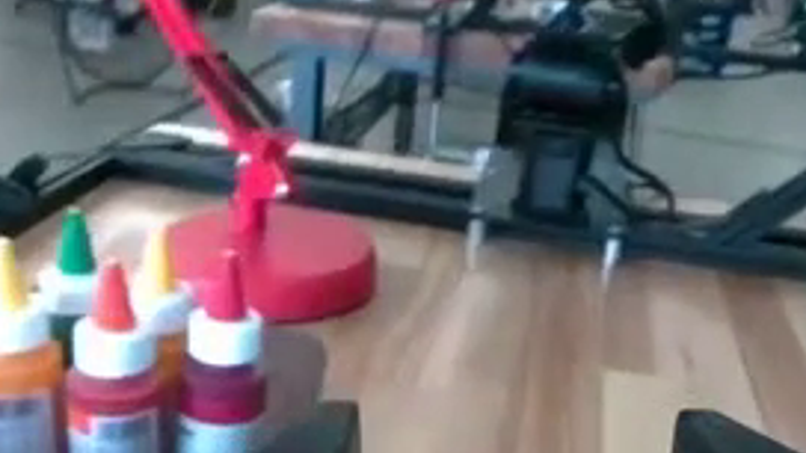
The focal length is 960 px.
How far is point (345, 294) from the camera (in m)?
0.626
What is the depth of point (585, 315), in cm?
63.7
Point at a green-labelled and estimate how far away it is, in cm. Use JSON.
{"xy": [75, 238], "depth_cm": 39.2}
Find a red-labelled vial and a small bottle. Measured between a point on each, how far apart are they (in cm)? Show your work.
Red-labelled vial: pixel (117, 386), depth ≈ 35.3 cm
Small bottle: pixel (220, 401), depth ≈ 37.1 cm
Difference in the image plane ≈ 3.5 cm
Depth difference = 37.1 − 35.3 = 1.8 cm
Distance = √(difference in the image plane² + depth difference²) = √(3.5² + 1.8²) = 3.9 cm
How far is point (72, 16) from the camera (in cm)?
471.6
